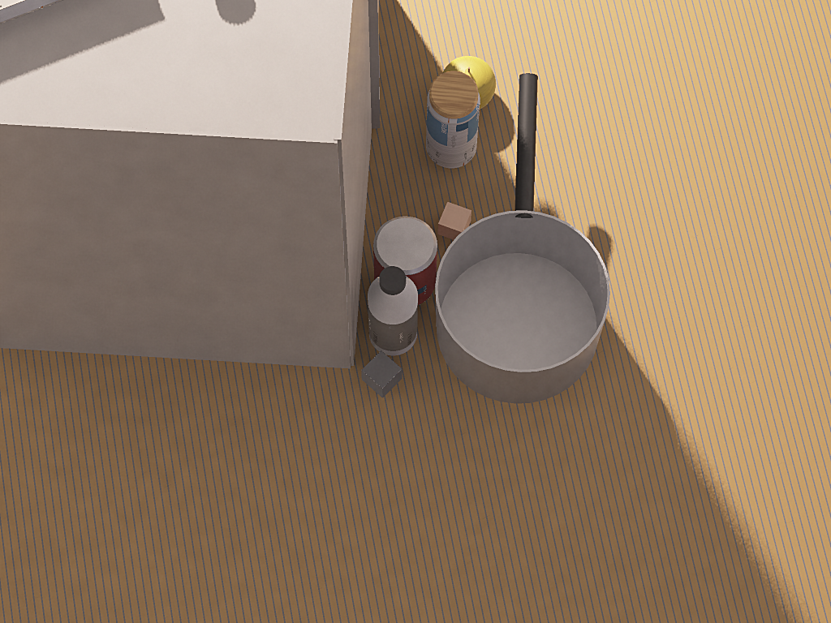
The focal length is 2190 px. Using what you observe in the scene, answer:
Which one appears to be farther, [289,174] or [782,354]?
[782,354]

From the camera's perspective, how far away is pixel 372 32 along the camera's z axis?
8.128ft

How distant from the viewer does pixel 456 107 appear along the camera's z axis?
8.368 feet

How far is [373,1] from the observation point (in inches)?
94.94

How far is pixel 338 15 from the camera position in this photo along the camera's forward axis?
207.8 cm

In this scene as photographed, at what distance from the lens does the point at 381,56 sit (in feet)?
8.995

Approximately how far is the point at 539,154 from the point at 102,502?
26.76 inches

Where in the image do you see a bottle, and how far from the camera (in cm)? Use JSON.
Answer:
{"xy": [393, 311], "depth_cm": 247.6}

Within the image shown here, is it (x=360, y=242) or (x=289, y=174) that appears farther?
(x=360, y=242)

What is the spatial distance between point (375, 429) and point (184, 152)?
0.596 meters

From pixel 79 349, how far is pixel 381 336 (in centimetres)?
35.8

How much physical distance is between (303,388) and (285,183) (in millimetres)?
507

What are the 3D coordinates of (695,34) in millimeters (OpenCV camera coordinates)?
(352, -349, 2756)

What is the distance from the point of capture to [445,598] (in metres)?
2.484

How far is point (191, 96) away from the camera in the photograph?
2045 mm

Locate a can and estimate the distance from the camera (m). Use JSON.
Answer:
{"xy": [408, 252], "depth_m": 2.523}

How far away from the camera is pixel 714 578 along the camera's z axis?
2495 mm

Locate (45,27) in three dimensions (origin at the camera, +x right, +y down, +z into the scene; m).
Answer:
(-0.350, -0.269, 2.071)

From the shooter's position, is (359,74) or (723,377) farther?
(723,377)
